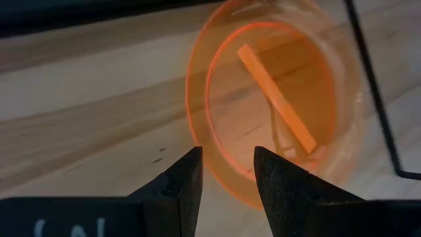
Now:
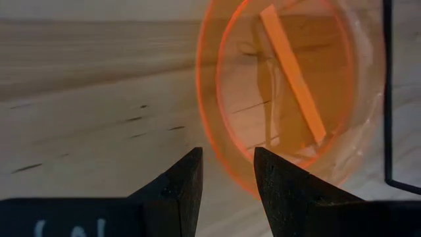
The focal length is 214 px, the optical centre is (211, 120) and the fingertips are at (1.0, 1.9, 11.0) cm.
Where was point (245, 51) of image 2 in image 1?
[233, 89]
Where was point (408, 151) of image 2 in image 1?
[413, 141]
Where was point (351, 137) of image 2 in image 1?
[340, 143]
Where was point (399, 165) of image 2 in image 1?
[406, 156]
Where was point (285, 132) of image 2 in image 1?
[280, 150]
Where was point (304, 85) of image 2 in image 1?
[288, 106]
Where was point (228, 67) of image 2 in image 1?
[220, 106]
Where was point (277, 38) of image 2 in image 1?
[258, 71]
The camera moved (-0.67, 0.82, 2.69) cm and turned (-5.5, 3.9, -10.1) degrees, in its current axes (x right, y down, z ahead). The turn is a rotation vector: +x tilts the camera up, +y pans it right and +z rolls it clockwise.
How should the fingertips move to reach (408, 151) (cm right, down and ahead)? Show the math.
Same point in image 1: (413, 141)
Lens distortion: small
Without the rotation = (413, 141) rotated by (5.5, -3.9, 10.1) degrees = (381, 151)
Disparity in x = 381 - 408 = -27 px
Pixels from centre = 381 - 211 = 170 px
Depth = (focal length * move right - pixels from centre * move ahead) / disparity = (214 * (-0.67) - 170 * 2.69) / (-27) = (-143.38 - 457.3) / (-27) = -600.68 / (-27) = 22.2 cm
Right of the camera: about 20.7 cm
Down from the camera: about 3.3 cm
Offset = (right, down, depth) - fingertips = (20.7, 3.3, 22.2) - (1.0, 1.9, 11.0) = (19.7, 1.4, 11.2) cm
Between the fingers? no
